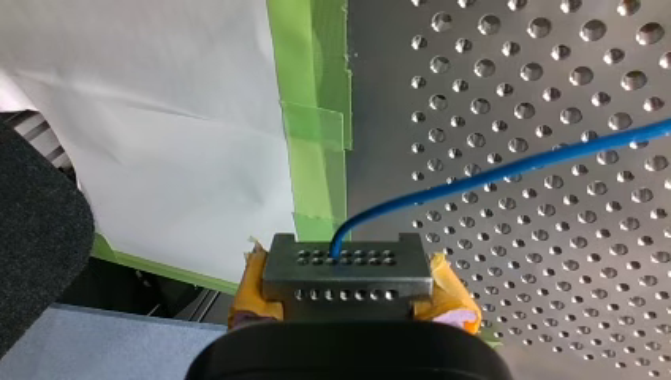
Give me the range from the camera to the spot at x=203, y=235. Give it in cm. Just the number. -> 42.3
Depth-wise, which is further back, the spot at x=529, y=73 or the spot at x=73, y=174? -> spot at x=73, y=174
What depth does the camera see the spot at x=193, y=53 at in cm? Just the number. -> 28.5
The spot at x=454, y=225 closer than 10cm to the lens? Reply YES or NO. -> NO
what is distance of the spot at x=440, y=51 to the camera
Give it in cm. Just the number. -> 22.1
